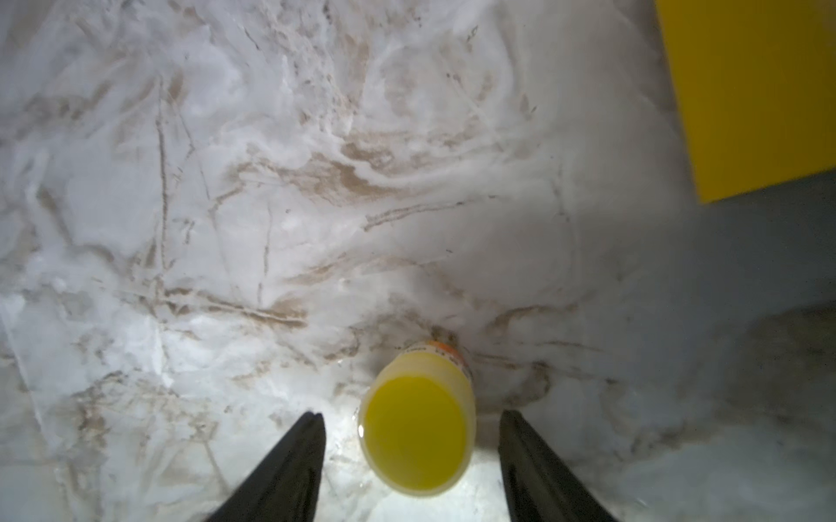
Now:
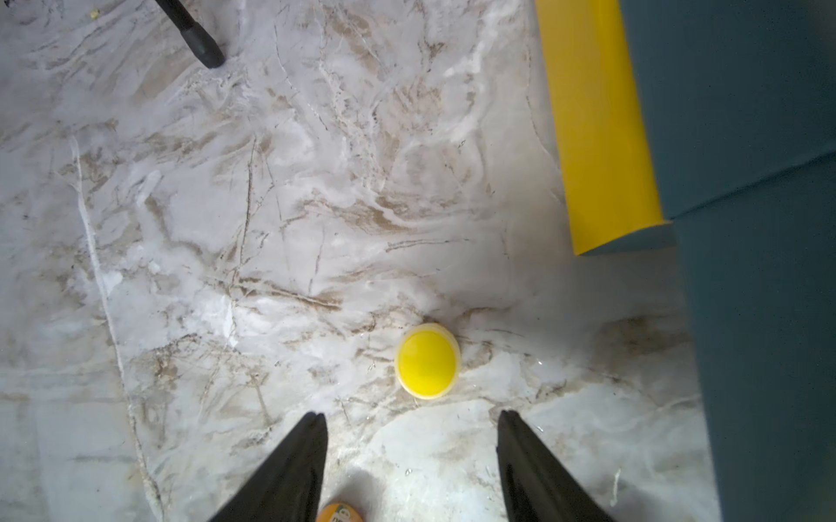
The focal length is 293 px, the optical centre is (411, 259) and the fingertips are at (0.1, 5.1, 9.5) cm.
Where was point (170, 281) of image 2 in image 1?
[80, 302]
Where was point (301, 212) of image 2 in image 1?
[236, 183]
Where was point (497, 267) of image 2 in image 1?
[549, 238]
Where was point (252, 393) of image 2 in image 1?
[200, 450]
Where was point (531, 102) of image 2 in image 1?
out of view
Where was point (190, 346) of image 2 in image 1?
[116, 389]
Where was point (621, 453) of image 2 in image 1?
out of view
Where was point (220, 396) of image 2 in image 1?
[161, 455]
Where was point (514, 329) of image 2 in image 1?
[586, 339]
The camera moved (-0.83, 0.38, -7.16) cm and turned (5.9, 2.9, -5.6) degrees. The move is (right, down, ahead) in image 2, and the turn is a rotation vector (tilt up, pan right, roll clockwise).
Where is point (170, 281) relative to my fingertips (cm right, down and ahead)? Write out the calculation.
In image 1: (80, 302)
Lens distortion: small
Without the rotation = (80, 302) rotated by (-5.9, -2.9, 5.6) degrees = (34, 301)
Shift in x = 34 - 170 = -136 px
Pixels from centre = 34 - 411 = -377 px
Depth = (focal length * move right - pixels from centre * move ahead) / shift = (293 * (-0.83) - (-377) * (-7.16)) / (-136) = (-243.19 - 2699.32) / (-136) = -2942.51 / (-136) = 21.6 cm
Right of the camera = (x - centre x) * depth / focal length = (170 - 411) * 21.6 / 293 = -17.8 cm
Down from the camera = (y - centre y) * depth / focal length = (281 - 259) * 21.6 / 293 = 1.6 cm
Offset = (right, down, depth) - fingertips = (-17.8, 1.6, 21.6) - (0.1, 5.1, 9.5) = (-17.9, -3.5, 12.1) cm
Between the fingers? no
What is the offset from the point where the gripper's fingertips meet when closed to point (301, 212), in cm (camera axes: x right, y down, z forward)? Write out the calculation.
In image 1: (236, 183)
Lens distortion: small
Without the rotation = (236, 183) rotated by (-5.9, -2.9, 5.6) degrees = (227, 195)
Shift in x = 227 - 301 = -74 px
Pixels from centre = 227 - 411 = -184 px
Depth = (focal length * move right - pixels from centre * move ahead) / shift = (293 * (-0.83) - (-184) * (-7.16)) / (-74) = (-243.19 - 1317.44) / (-74) = -1560.63 / (-74) = 21.1 cm
Right of the camera: about -7.9 cm
Down from the camera: about -3.1 cm
Offset = (right, down, depth) - fingertips = (-7.9, -3.1, 21.1) - (0.1, 5.1, 9.5) = (-8.0, -8.2, 11.6) cm
Between the fingers? no
